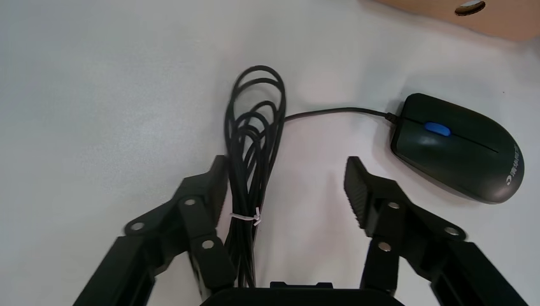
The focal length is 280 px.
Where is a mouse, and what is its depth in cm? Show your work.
Position in the image: (458, 146)
Edge pixels: (437, 180), (472, 110)
Apparent span = sqrt((472 - 437)^2 + (180 - 110)^2) = 78 px
Physical span ≈ 5.7 cm
Depth = focal length * physical span / apparent span = 280 * 5.7 / 78 = 20.5 cm
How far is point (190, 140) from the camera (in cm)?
18.1
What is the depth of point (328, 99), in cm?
20.1
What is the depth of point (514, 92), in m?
0.233
